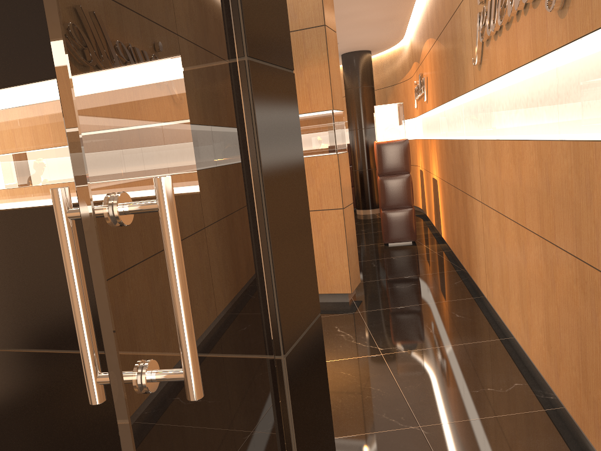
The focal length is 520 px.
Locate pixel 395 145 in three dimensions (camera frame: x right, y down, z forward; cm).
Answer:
(133, -112, 728)

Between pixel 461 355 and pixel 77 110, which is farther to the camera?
pixel 461 355

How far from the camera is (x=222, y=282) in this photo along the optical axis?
1131 mm

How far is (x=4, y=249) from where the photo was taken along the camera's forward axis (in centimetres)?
185

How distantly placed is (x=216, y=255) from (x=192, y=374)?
404 mm

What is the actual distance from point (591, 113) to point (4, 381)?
8.12ft

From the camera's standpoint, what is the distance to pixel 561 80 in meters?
2.31

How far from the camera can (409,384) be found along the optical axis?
3.28m

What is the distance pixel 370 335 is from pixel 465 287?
4.82ft

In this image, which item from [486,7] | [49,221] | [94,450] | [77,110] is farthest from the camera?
[486,7]

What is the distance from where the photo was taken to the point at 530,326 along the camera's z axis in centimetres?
314

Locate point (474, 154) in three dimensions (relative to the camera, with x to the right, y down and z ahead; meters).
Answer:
(1.48, -0.60, 4.41)

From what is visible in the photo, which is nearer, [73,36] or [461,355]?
[73,36]

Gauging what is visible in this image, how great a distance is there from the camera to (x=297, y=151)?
70.6 inches

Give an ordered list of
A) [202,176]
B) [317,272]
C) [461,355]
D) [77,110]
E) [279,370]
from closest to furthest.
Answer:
1. [77,110]
2. [202,176]
3. [279,370]
4. [461,355]
5. [317,272]

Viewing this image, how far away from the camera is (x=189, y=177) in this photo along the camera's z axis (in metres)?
0.99

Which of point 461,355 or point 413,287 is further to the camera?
point 413,287

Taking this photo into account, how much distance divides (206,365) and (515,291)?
9.66 ft

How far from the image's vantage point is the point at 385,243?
297 inches

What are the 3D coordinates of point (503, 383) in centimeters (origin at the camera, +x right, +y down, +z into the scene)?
(124, 96, 317)

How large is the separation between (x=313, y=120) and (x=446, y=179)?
224cm

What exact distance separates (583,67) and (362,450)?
6.66 feet

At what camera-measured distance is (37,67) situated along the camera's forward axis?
1665 millimetres
